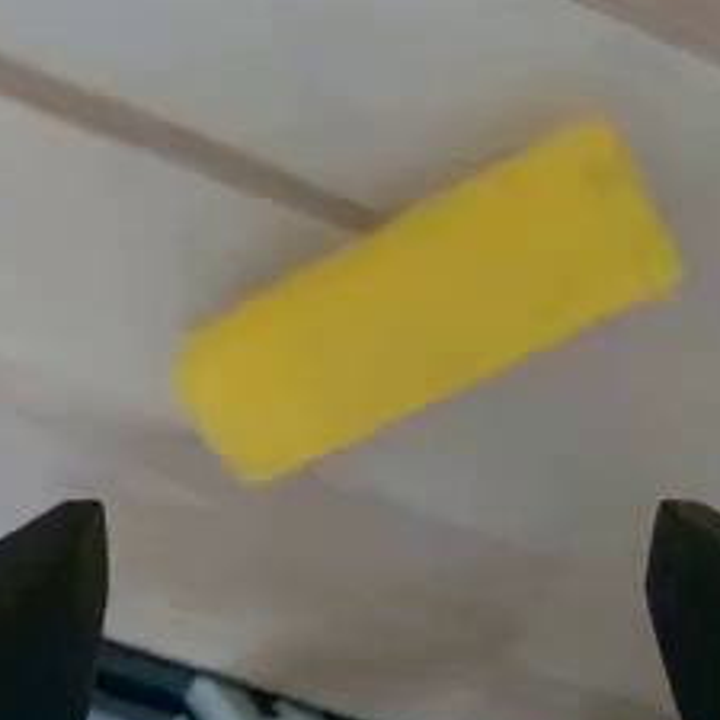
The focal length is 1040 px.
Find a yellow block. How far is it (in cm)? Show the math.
Location: (532, 251)
Edges: (195, 420), (645, 195)
Apparent span = sqrt((645 - 195)**2 + (420 - 195)**2) = 503 px
True span ~ 7.6 cm
Distance from the camera = focal length * true span / apparent span = 1040 * 7.6 / 503 = 15.7 cm
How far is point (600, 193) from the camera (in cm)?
15.1
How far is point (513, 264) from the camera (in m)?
0.156
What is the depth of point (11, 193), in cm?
16.4
